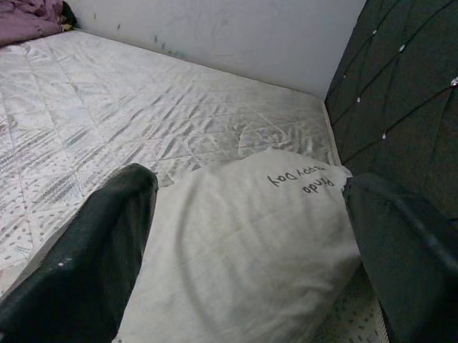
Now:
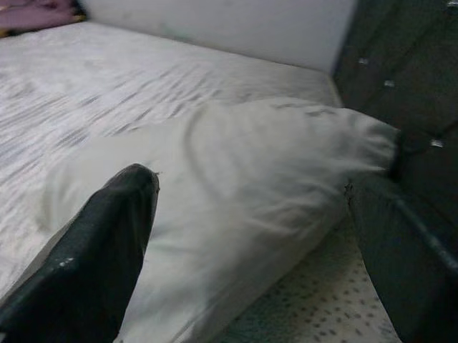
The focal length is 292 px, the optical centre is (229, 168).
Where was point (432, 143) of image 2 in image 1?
hidden
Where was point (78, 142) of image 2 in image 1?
[63, 195]
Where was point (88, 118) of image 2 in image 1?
[74, 161]
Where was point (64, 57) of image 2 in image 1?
[50, 79]
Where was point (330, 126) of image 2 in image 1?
[327, 205]
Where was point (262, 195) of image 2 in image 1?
[257, 311]
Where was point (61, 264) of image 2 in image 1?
on the gripper
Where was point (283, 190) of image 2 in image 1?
[277, 300]
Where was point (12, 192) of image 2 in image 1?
out of view
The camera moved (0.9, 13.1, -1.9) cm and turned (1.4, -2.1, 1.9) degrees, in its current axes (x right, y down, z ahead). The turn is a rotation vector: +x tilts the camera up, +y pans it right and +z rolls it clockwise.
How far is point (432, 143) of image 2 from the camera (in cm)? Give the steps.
In image 1: hidden, so can't triangulate
Depth ~ 45.7 cm
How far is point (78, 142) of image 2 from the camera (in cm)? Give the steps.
In image 1: (63, 195)
Lens distortion: small
Without the rotation = (63, 195) rotated by (-1.4, 2.1, -1.9) degrees = (78, 207)
Parallax in y = 207 - 142 = 65 px
Pixels from centre = 207 - 168 = 39 px
Depth = (focal length * move down - pixels from centre * move ahead) / parallax = (292 * 13.1 - 39 * (-1.9)) / 65 = (3825.2 - (-74.1)) / 65 = 3899.3 / 65 = 60.0 cm
